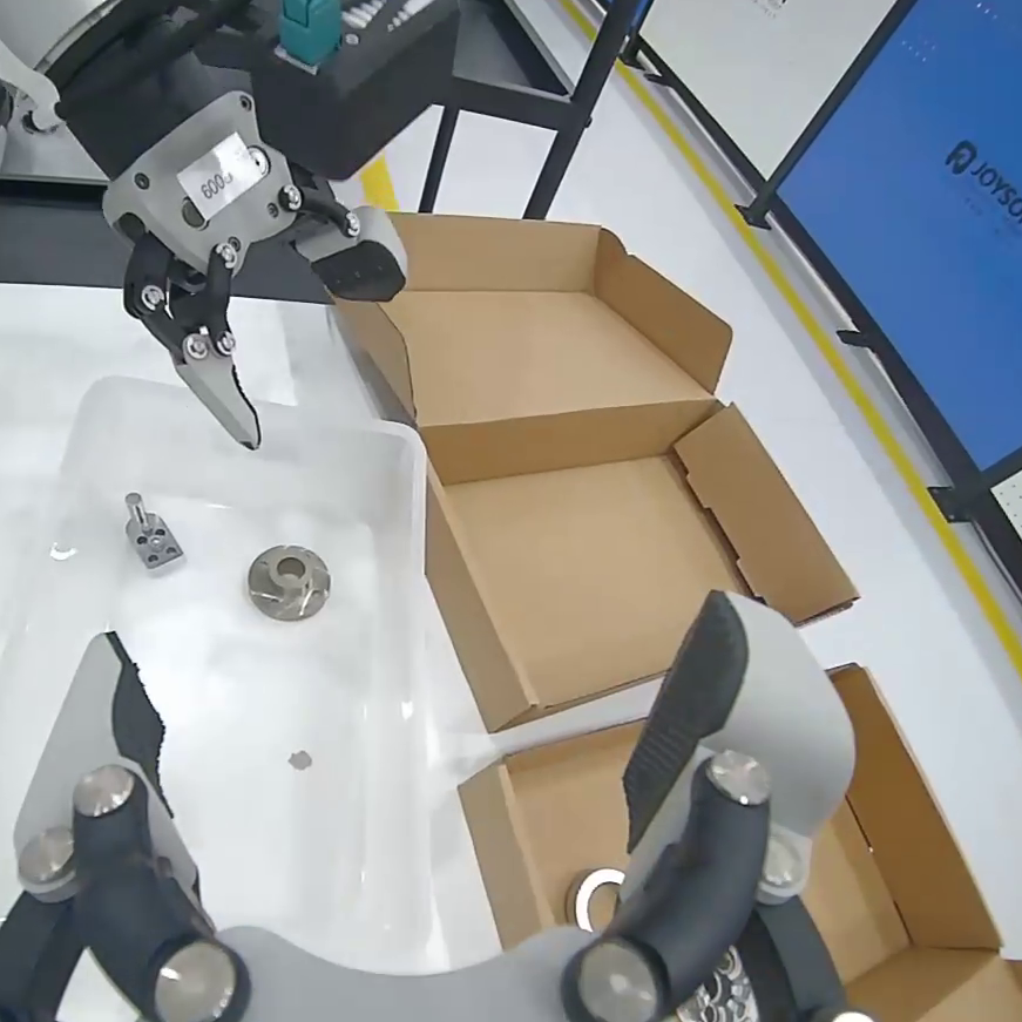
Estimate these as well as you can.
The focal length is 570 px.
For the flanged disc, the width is 5.3 centimeters.
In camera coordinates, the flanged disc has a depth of 37.3 centimeters.
